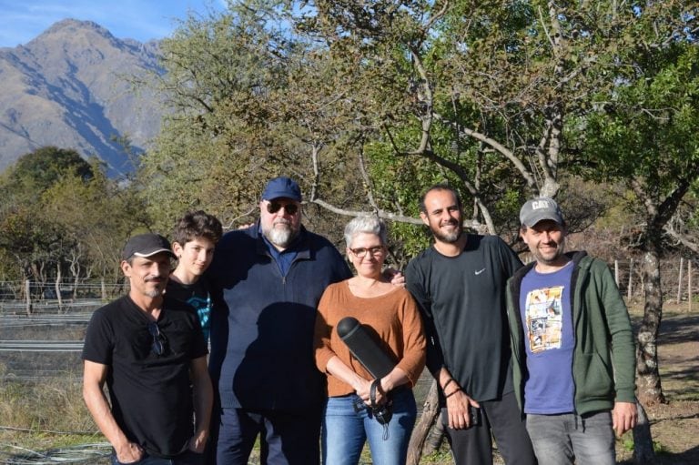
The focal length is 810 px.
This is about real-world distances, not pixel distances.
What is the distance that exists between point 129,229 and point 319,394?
2817cm

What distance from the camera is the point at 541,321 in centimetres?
368

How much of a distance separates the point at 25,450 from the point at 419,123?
4.98 m

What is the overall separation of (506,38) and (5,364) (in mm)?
8290

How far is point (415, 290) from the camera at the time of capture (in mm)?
3902

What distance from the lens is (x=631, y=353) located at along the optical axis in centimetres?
353

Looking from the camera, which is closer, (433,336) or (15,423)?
(433,336)

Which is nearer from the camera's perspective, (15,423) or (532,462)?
(532,462)

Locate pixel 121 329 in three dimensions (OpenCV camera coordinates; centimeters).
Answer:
(-97, 41, 344)

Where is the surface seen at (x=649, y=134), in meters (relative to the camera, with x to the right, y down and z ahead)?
(3.07, -1.00, 8.26)

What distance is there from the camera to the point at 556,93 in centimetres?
704

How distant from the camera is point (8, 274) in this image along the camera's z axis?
28.4m

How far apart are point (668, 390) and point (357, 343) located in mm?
9870

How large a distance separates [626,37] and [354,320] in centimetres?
446

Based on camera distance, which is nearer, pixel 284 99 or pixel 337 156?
pixel 284 99

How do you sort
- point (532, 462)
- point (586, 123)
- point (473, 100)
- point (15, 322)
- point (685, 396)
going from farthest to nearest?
point (15, 322) → point (685, 396) → point (586, 123) → point (473, 100) → point (532, 462)

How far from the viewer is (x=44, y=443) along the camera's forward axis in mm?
7289

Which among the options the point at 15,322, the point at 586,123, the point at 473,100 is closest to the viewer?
the point at 473,100

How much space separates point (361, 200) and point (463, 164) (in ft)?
15.8

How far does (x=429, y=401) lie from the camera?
21.2ft

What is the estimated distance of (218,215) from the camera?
1527 cm

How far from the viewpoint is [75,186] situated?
38.8 meters

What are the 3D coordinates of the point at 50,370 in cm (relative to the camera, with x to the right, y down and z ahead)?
(-410, 190, 1108)
